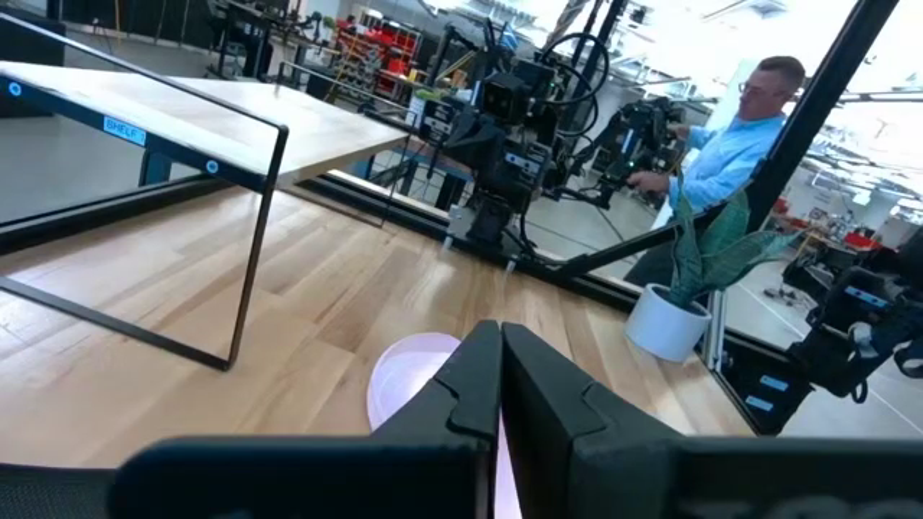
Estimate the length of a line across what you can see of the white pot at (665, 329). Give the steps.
True size ≈ 7.3 cm
Edges: (652, 353), (675, 307)
Apparent size = sqrt((675 - 652)^2 + (353 - 307)^2) = 51 px
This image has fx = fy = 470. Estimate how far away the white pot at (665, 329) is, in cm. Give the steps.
Distance = focal length * true size / apparent size = 470 * 7.3 / 51 = 67.3 cm
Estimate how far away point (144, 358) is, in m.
0.315
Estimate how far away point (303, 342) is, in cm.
39.6
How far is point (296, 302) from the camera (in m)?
0.450
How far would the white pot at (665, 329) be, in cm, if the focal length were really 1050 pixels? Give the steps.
Distance = focal length * true size / apparent size = 1050 * 7.3 / 51 = 150.3 cm
